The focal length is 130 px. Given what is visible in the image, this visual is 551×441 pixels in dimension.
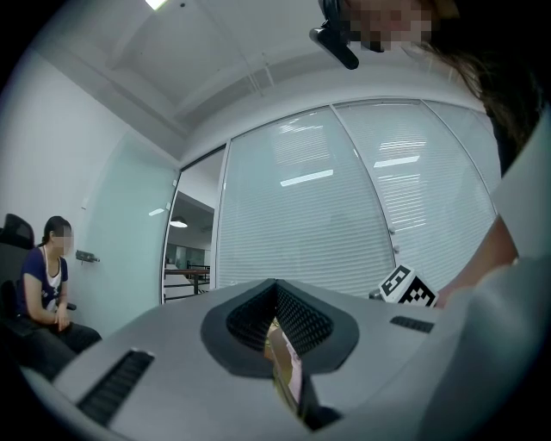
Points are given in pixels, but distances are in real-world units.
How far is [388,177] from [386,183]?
5.0 cm

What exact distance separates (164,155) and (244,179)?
56.52 inches

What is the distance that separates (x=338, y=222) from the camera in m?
0.669

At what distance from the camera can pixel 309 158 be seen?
86.1 cm

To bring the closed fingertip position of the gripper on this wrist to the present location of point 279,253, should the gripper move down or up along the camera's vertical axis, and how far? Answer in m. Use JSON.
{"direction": "down", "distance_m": 0.156}

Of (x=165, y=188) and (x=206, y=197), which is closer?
(x=165, y=188)

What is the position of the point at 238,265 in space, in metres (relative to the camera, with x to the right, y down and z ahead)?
(-0.245, 0.314, 0.797)

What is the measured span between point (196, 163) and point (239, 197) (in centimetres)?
116.0

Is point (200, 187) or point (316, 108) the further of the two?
point (200, 187)

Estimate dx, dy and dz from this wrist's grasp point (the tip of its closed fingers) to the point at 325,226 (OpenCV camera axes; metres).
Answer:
(0.267, -0.005, 0.579)

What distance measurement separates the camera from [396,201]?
0.585 m

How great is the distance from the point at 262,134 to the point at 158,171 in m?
1.391

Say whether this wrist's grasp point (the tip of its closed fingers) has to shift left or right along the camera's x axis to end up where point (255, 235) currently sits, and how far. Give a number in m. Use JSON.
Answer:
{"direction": "left", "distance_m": 0.140}

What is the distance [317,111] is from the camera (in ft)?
3.299

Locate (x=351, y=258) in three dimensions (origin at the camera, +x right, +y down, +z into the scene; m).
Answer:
(0.386, 0.212, 0.592)

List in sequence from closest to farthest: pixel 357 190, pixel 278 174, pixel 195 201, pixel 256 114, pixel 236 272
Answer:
pixel 357 190 → pixel 236 272 → pixel 278 174 → pixel 256 114 → pixel 195 201

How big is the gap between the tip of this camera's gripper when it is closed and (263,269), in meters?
0.681

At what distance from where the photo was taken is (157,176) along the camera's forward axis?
4.180ft

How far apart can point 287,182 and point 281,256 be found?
1.580 ft

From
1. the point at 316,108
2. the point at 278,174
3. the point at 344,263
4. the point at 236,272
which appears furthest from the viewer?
the point at 316,108

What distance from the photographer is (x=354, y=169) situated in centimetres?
72.6

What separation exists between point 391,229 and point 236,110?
2280 millimetres

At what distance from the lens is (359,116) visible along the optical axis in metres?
0.844

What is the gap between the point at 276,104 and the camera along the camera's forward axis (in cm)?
126.1

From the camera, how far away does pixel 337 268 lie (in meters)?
0.602

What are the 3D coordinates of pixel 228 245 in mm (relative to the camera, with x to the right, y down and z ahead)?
(-329, 199, 864)

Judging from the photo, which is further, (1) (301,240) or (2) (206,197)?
(2) (206,197)
